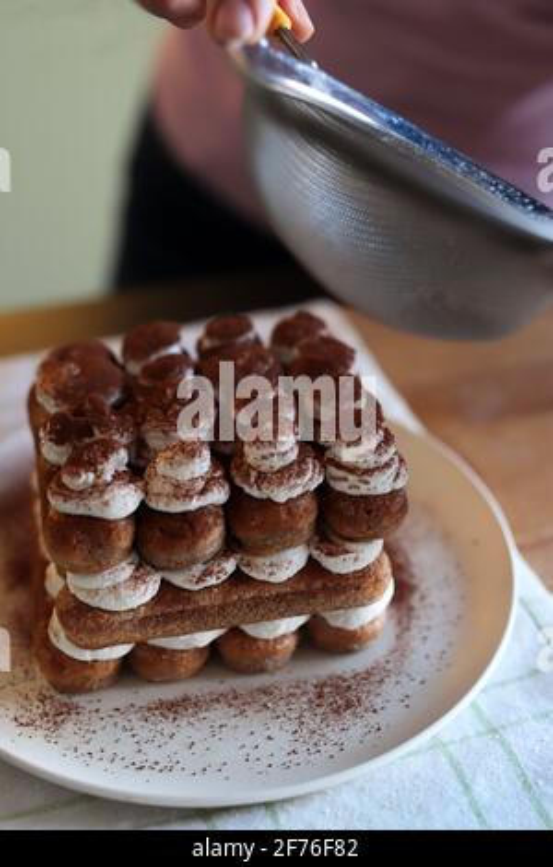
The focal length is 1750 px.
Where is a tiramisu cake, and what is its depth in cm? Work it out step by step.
Pixel: (203, 508)
Edges: (41, 541), (402, 467)
Apparent size = √((402 - 41)² + (541 - 467)²) = 369 px
True size ≈ 12.9 cm
Depth = focal length × true size / apparent size = 1750 × 12.9 / 369 = 61.2 cm
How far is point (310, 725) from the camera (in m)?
0.604
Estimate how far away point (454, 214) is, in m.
0.625
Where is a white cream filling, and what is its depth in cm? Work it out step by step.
Pixel: (100, 500)
Edges: (50, 504), (142, 498)
Apparent size = √((142 - 50)² + (504 - 498)²) = 92 px
True size ≈ 3.1 cm
Depth = focal length × true size / apparent size = 1750 × 3.1 / 92 = 59.0 cm
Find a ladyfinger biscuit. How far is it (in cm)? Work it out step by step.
Pixel: (222, 605)
Edges: (67, 628), (388, 580)
Apparent size = √((388 - 67)² + (628 - 580)²) = 325 px
True size ≈ 11.5 cm
Depth = focal length × true size / apparent size = 1750 × 11.5 / 325 = 61.9 cm
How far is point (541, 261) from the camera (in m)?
0.642
